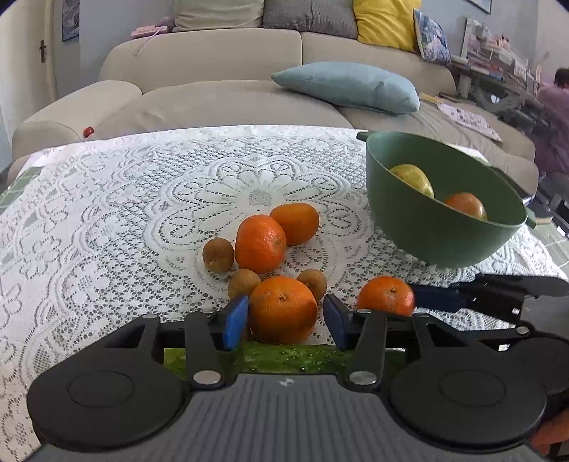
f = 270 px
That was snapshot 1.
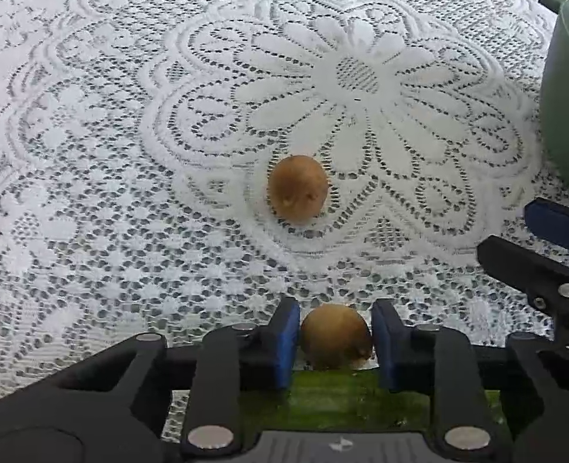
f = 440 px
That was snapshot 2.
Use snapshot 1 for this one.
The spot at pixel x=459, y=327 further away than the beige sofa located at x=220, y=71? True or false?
false

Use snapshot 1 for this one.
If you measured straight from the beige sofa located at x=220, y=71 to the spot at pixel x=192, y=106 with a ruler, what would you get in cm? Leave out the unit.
56.7

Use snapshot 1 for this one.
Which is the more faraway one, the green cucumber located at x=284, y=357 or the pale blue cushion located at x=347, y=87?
pale blue cushion

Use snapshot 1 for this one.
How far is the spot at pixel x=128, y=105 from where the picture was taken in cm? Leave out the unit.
66.9

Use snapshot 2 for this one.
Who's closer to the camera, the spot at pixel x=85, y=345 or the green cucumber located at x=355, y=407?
green cucumber located at x=355, y=407

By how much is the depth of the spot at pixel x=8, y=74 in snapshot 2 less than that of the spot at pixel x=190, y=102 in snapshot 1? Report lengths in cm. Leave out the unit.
38.1

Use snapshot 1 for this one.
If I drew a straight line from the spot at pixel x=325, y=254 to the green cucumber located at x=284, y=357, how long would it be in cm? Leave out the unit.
12.8

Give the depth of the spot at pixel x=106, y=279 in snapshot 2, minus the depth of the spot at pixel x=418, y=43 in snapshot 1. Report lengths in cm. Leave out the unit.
-86.4

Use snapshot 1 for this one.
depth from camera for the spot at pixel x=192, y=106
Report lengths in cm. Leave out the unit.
59.2

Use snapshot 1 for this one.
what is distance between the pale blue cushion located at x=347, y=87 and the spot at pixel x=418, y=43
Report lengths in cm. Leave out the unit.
93.7

